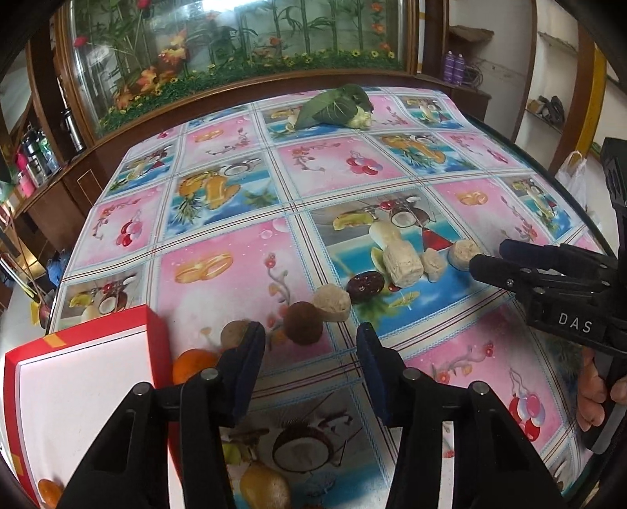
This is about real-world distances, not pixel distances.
**Question:** Point x=417, y=280 is how far from point x=249, y=70?
**Answer:** 121.1 centimetres

**Question:** Depth to point x=133, y=262, please.
**Answer:** 19.3 centimetres

**Question:** Estimate the distance from the camera to point x=321, y=426.
**Answer:** 11.2 centimetres

**Question:** Tell me the distance from the camera to point x=162, y=174.
**Answer:** 29.4 centimetres

**Question:** I'd like to know which is nearer the camera: point x=363, y=189 or point x=417, y=280.
**Answer:** point x=417, y=280

**Question:** How far into the scene is point x=249, y=70, counting from the camera?
**Answer:** 84.1 centimetres

